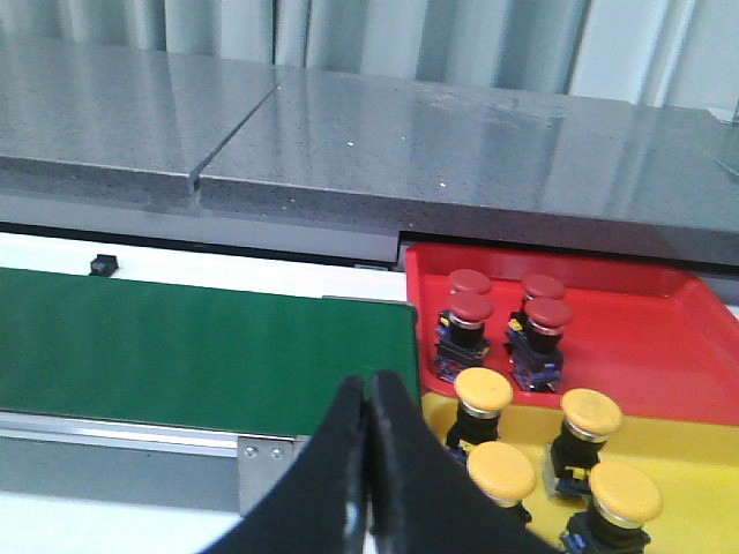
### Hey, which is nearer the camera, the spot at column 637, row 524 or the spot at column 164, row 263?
Checking the spot at column 637, row 524 against the spot at column 164, row 263, the one with less depth is the spot at column 637, row 524.

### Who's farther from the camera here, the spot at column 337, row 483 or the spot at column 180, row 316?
Comparing the spot at column 337, row 483 with the spot at column 180, row 316, the object at greater depth is the spot at column 180, row 316.

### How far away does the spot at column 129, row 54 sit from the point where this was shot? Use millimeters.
The spot at column 129, row 54 has a depth from the camera of 1068 millimetres.

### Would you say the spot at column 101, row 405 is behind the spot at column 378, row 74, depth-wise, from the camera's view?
no

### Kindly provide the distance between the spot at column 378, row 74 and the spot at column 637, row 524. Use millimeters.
The straight-line distance between the spot at column 378, row 74 and the spot at column 637, row 524 is 1034 millimetres.

